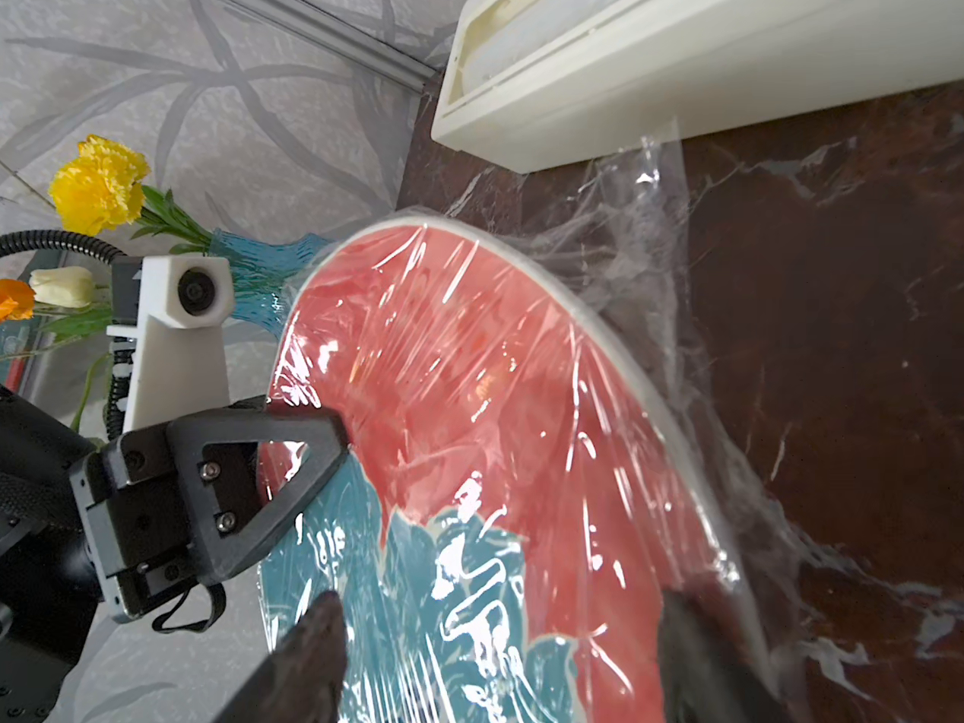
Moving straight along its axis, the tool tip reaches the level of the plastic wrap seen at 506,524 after 0.03 metres.
